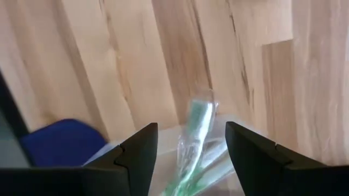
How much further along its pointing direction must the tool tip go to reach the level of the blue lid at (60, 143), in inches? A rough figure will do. 3in.
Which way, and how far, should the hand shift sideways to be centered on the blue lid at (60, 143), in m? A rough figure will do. Left by 0.15m.
